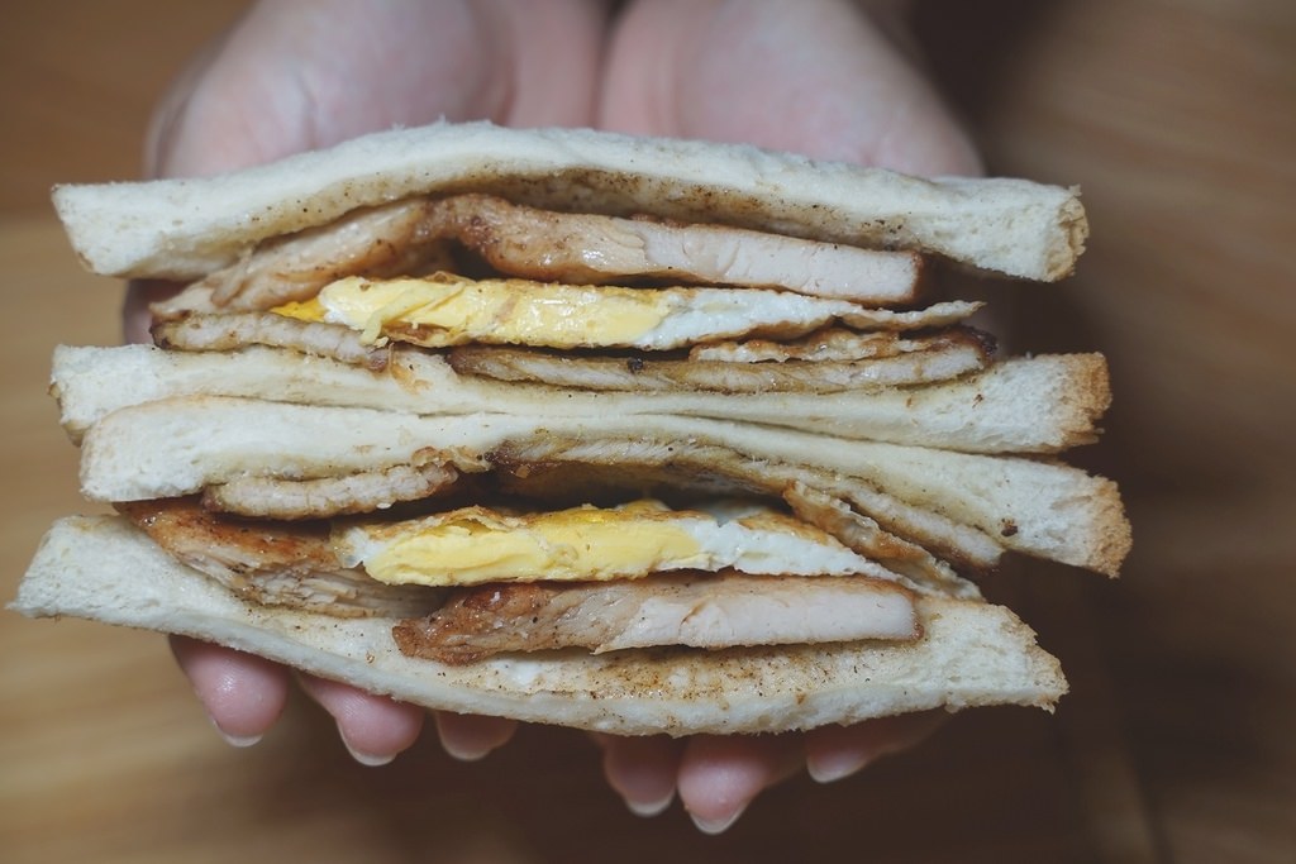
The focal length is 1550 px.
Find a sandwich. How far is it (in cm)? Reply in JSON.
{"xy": [580, 426], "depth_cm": 18.9}
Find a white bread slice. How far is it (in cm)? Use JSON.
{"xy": [554, 681], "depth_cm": 19.3}
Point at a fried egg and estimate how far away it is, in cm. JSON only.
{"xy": [560, 315], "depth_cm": 18.6}
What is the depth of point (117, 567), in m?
0.187
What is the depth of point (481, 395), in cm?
18.7
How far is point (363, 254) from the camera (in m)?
0.191
